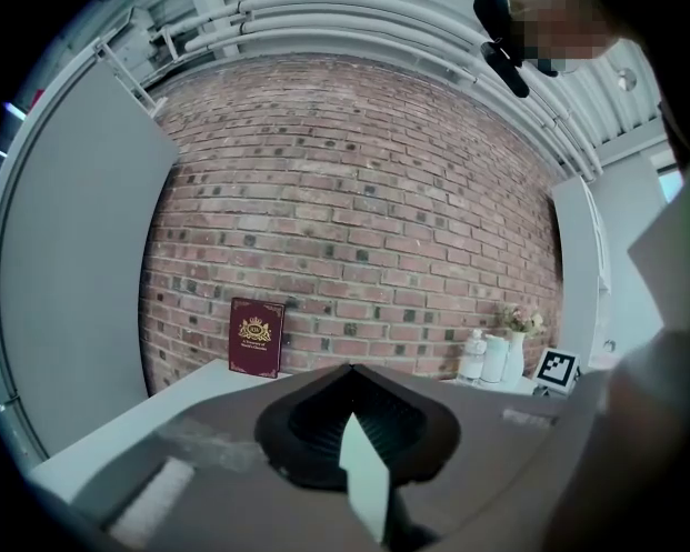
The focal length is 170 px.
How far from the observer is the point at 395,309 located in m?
0.514

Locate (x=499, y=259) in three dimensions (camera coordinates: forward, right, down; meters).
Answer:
(0.571, 0.671, -0.076)

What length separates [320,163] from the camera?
52.1 cm

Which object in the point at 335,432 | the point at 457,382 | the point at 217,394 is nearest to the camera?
the point at 335,432

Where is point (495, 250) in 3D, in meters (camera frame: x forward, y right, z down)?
(0.571, 0.643, -0.113)

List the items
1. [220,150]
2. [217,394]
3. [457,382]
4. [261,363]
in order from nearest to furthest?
[217,394] < [261,363] < [457,382] < [220,150]

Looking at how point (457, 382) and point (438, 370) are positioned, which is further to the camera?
point (438, 370)

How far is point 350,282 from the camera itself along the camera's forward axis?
1.662 ft

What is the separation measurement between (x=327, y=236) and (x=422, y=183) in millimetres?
417

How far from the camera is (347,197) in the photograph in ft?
1.712

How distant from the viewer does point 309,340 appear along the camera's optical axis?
0.483 m

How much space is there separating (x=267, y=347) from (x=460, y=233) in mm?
763

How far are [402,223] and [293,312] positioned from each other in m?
0.455

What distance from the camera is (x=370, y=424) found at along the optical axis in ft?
0.264

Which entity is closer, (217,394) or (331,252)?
(217,394)

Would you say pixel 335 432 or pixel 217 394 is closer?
pixel 335 432

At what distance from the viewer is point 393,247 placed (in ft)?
1.724

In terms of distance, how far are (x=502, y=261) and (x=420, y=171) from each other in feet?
1.734

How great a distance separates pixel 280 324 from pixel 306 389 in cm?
40.5

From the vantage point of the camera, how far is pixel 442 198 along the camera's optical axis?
55.8 centimetres

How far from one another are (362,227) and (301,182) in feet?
0.838

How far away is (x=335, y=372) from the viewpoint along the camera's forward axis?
0.304 ft

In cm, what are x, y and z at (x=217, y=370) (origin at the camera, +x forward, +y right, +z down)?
(38.0, -37.3, 27.3)
